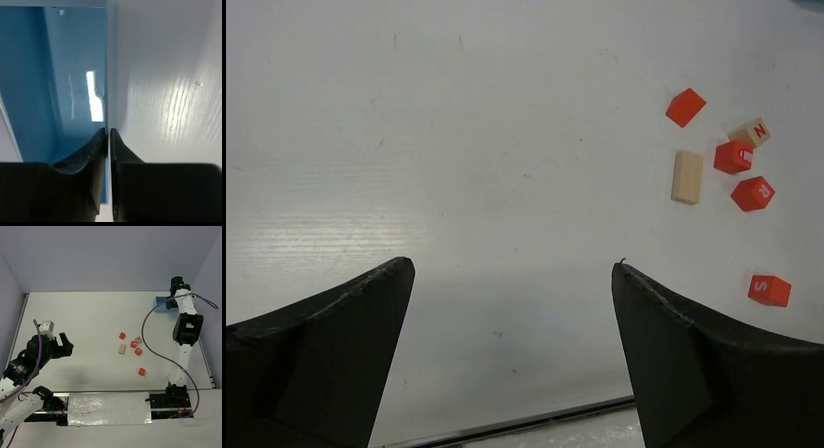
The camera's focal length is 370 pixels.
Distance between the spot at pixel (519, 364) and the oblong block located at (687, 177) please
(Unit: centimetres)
28 centimeters
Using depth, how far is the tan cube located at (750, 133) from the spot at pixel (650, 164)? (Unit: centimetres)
13 centimeters
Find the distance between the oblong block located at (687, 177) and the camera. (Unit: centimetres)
43 centimeters
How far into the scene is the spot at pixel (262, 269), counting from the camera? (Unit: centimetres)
30 centimeters
